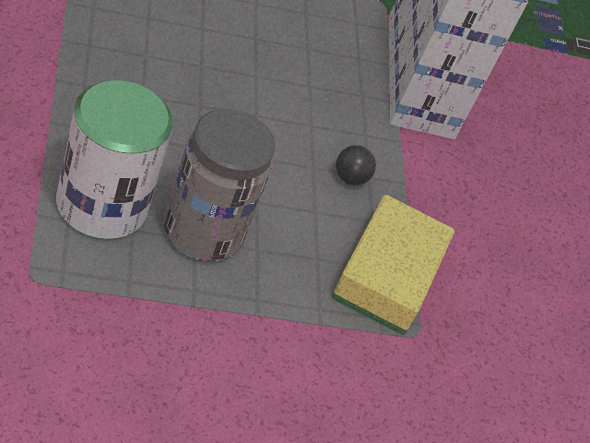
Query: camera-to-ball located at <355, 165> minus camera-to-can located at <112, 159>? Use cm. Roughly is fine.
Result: 16 cm
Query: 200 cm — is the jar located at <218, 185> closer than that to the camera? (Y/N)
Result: Y
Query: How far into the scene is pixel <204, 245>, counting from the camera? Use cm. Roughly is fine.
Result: 101 cm
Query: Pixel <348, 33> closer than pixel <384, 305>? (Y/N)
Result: N
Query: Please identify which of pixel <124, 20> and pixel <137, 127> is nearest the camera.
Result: pixel <137, 127>
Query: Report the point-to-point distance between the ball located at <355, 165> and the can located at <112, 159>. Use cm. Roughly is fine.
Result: 25 cm
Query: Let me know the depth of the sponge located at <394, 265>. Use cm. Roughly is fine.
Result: 104 cm
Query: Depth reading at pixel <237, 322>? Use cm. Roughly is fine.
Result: 100 cm
